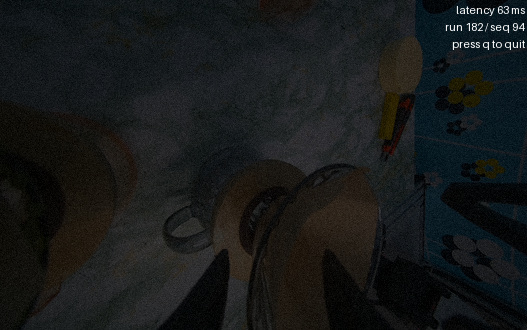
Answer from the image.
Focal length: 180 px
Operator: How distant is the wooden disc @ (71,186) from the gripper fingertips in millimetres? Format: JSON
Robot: {"estimate_mm": 115}
